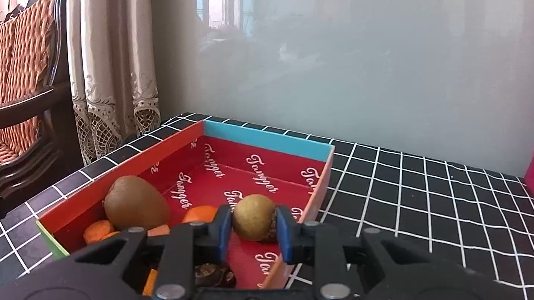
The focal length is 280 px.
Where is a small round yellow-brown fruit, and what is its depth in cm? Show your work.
Location: (253, 218)
Opposite edges: (253, 241), (255, 194)
Apparent span = sqrt((255 - 253)^2 + (241 - 194)^2) = 47 px
Real span ≈ 2.3 cm
Distance from the camera = focal length * real span / apparent span = 280 * 2.3 / 47 = 13.7 cm
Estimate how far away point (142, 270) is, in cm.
7.6
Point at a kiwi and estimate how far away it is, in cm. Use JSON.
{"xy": [136, 203], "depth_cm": 20.6}
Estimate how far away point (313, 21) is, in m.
0.43
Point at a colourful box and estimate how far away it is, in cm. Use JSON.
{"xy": [268, 136], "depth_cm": 31.5}
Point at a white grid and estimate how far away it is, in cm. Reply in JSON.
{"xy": [430, 209], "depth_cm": 27.0}
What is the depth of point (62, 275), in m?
0.05
